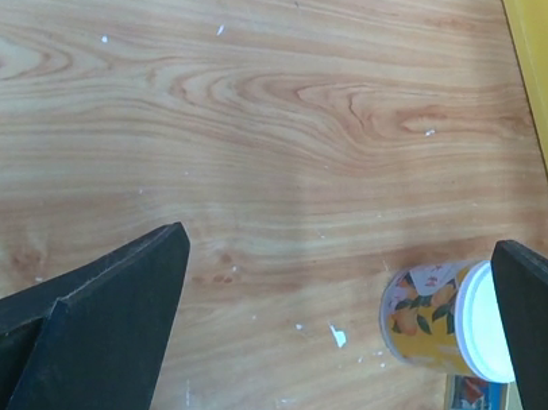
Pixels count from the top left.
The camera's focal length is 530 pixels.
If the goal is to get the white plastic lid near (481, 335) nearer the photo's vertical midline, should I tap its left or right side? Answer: Right
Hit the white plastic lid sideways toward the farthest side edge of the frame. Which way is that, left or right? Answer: Left
